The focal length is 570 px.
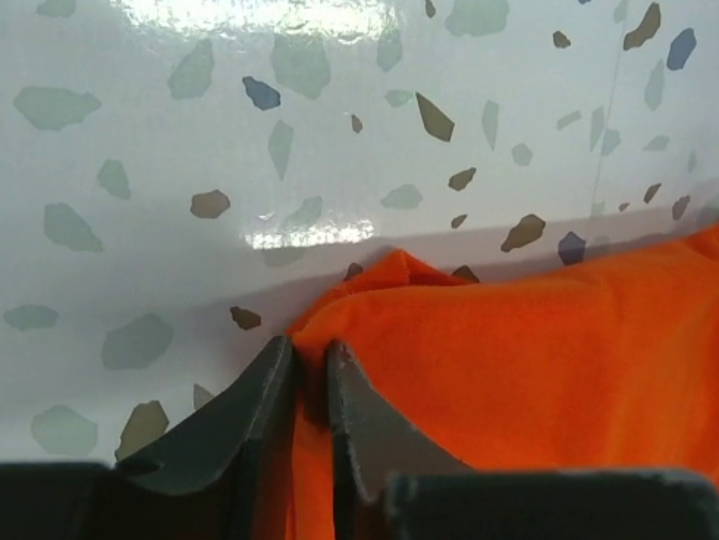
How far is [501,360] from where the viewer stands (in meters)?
0.179

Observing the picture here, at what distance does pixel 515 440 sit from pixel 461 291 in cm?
5.9

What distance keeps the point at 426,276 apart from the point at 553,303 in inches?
1.58

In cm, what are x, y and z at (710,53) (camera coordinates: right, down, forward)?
(13.2, -8.1, 21.4)

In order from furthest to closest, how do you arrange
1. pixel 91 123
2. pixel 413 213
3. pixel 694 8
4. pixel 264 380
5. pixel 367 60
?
1. pixel 694 8
2. pixel 413 213
3. pixel 367 60
4. pixel 91 123
5. pixel 264 380

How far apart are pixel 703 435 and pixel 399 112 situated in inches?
7.49

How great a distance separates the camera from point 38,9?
11.9 centimetres

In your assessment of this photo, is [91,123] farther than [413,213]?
No

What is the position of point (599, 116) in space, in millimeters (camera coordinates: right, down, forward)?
(84, -54, 200)

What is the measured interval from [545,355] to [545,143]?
7.1cm

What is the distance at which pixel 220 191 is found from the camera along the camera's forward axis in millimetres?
150

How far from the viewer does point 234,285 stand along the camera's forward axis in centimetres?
16.0

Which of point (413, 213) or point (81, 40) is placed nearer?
point (81, 40)

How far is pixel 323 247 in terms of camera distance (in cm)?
16.9

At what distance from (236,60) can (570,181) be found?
12.4 centimetres

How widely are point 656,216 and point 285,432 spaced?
19.9 centimetres

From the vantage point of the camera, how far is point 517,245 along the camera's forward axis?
20.3 centimetres

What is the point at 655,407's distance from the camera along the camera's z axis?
0.219 metres

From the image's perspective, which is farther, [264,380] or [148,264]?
[148,264]

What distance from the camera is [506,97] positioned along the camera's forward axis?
0.180 m

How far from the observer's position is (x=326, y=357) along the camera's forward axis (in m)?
0.127

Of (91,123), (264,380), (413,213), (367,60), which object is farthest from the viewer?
(413,213)

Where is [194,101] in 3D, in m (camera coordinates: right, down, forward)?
(-0.041, -0.042, 0.139)
